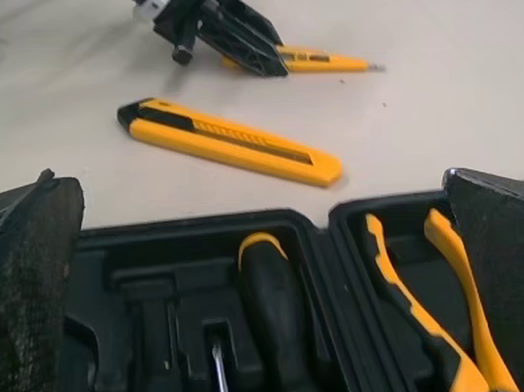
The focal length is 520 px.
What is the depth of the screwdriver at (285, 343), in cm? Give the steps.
Real size ≈ 1.9 cm
Opposite edges: (260, 351), (306, 337)
Size in pixels = √((306 − 260)² + (351 − 337)²) = 48 px
Distance = focal length × real size ÷ size in pixels = 520 × 1.9 ÷ 48 = 20.6 cm
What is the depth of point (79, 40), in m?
0.40
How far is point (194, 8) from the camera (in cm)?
33.6
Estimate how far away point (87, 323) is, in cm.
20.9
